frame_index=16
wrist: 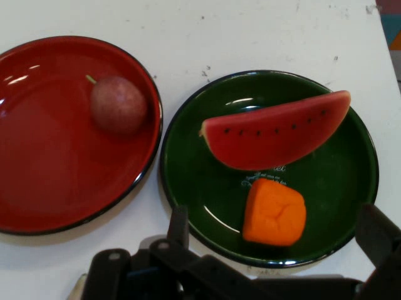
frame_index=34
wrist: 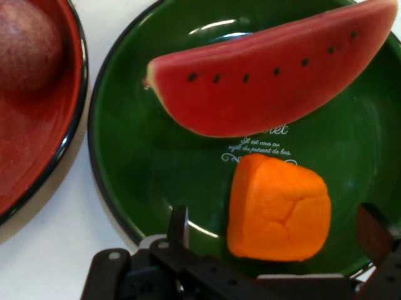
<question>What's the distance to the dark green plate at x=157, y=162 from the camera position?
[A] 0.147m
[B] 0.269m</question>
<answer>[B]</answer>
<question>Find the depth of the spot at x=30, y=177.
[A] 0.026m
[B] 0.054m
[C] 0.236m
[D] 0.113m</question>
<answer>[C]</answer>
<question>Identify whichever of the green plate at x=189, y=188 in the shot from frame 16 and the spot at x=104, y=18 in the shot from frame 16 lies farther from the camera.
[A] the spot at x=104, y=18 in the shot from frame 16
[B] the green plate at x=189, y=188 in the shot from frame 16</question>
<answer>[A]</answer>
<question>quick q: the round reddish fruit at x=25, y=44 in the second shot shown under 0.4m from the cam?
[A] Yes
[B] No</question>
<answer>[A]</answer>
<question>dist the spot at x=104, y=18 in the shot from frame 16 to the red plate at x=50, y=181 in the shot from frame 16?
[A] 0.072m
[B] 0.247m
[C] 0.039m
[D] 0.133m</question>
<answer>[B]</answer>
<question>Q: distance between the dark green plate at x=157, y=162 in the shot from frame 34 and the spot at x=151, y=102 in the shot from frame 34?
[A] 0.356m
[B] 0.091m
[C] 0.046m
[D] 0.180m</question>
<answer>[C]</answer>
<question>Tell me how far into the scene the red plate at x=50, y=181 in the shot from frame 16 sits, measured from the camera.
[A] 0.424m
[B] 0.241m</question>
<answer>[A]</answer>
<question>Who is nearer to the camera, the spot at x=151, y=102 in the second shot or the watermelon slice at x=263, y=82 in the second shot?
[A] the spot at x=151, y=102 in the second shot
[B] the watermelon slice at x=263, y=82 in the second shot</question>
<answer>[B]</answer>
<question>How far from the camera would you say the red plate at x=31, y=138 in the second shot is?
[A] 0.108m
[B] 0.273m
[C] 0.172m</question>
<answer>[B]</answer>
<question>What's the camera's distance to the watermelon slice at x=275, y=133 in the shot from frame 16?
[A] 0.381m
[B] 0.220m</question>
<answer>[A]</answer>
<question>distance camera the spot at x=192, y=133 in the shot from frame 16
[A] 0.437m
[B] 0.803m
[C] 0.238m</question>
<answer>[A]</answer>
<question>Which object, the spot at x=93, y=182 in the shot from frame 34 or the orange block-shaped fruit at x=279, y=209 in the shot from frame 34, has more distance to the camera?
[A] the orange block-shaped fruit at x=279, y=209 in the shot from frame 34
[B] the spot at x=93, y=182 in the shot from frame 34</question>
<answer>[B]</answer>
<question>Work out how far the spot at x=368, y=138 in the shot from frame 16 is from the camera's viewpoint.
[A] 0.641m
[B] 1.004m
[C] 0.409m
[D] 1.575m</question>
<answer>[C]</answer>
